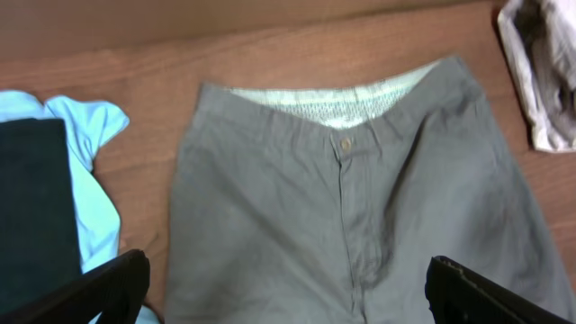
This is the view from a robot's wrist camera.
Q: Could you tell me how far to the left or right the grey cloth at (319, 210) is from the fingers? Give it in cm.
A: 4.1 right
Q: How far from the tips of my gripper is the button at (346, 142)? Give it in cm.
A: 34.1
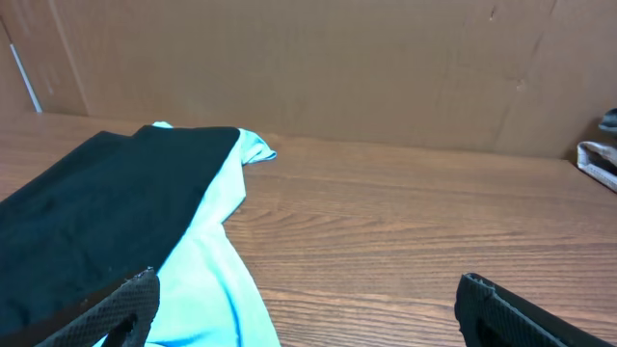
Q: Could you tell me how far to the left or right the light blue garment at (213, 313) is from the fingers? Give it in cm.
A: 8.1 left
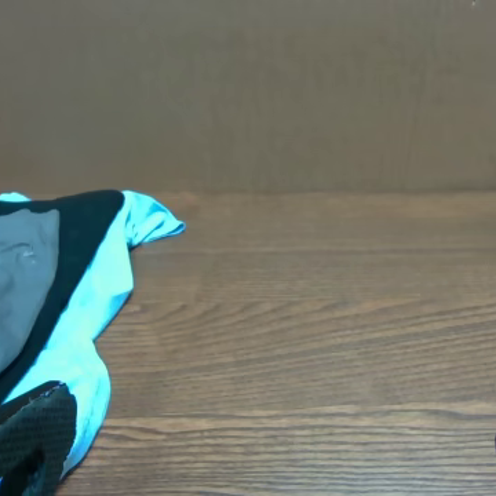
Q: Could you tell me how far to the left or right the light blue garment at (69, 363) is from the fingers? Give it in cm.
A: 15.7 left
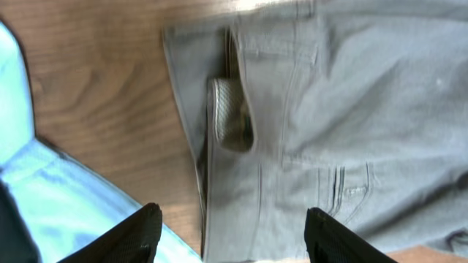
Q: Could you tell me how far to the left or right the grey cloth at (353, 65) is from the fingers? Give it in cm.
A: 9.0 right
